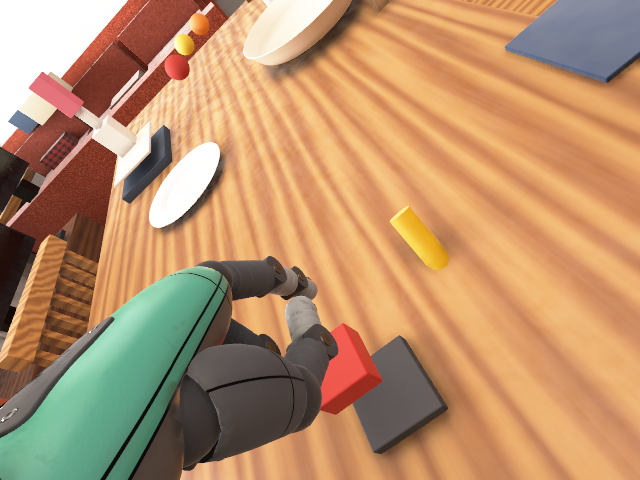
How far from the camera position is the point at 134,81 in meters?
2.629

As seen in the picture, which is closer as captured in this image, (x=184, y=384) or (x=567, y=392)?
(x=184, y=384)

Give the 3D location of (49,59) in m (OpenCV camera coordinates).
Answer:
(-2.979, -1.988, 4.004)

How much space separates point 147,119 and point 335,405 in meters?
1.619

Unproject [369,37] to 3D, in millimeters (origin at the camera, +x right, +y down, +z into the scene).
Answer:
(104, -426, 766)

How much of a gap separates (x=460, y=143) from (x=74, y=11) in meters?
4.913

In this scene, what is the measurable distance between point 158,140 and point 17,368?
749mm

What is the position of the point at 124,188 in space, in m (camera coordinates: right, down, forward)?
(-0.624, -0.164, 1.161)

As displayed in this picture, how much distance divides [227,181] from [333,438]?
0.599 meters

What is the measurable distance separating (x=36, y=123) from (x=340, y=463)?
3.853m

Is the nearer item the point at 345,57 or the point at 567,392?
the point at 567,392

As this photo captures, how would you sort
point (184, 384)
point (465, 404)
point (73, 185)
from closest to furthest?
point (184, 384) < point (465, 404) < point (73, 185)

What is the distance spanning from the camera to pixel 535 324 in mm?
324

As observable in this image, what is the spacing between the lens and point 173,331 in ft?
0.315

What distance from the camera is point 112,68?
3077 mm

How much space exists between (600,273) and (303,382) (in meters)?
0.315

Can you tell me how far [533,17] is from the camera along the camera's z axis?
514 mm

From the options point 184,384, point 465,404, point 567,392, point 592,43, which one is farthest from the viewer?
point 592,43

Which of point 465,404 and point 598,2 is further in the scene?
point 598,2

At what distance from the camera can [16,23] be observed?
12.271 ft

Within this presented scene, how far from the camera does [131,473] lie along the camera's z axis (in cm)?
6.7

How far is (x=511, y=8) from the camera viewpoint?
97.7 centimetres

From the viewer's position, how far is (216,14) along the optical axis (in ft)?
7.606
